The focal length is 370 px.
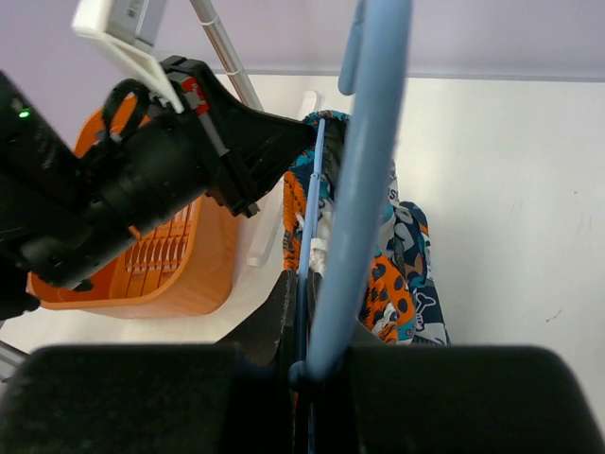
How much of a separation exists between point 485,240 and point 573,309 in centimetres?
13.7

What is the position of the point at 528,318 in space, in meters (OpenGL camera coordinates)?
(0.290, -0.114, -0.478)

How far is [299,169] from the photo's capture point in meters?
0.276

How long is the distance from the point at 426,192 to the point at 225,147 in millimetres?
440

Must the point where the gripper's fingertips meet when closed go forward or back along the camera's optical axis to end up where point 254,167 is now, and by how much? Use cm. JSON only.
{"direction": "forward", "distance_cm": 10.7}

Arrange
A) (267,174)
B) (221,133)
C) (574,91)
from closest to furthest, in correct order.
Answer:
(221,133)
(267,174)
(574,91)

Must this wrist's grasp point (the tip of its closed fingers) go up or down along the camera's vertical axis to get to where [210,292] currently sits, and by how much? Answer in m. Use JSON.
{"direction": "down", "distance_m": 0.072}

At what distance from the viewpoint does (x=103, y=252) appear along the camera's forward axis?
214mm

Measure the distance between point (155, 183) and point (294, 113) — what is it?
57.9cm

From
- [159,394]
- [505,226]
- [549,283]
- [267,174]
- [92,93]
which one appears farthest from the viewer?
[92,93]

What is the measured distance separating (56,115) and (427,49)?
2.523 ft

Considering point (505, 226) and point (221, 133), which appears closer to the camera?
point (221, 133)

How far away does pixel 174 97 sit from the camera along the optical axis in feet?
0.639

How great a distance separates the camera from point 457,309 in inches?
19.98

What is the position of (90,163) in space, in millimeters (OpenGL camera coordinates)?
(-123, 39, -209)

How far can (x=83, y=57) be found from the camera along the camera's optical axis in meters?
0.812

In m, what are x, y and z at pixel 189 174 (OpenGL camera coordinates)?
(-0.070, 0.034, -0.221)

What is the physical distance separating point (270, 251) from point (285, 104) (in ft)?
1.079

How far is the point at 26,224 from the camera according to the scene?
176mm

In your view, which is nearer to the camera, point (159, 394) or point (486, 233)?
point (159, 394)

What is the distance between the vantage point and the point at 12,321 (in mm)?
727

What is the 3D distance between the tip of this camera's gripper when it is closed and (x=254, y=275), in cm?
47.6

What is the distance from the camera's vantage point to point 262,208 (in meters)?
0.660

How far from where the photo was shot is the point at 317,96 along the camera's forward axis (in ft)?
2.407

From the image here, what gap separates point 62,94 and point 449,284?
85.7cm

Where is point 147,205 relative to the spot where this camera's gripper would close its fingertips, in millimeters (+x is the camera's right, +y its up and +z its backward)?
(-91, 34, -66)

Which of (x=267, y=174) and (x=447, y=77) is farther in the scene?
(x=447, y=77)
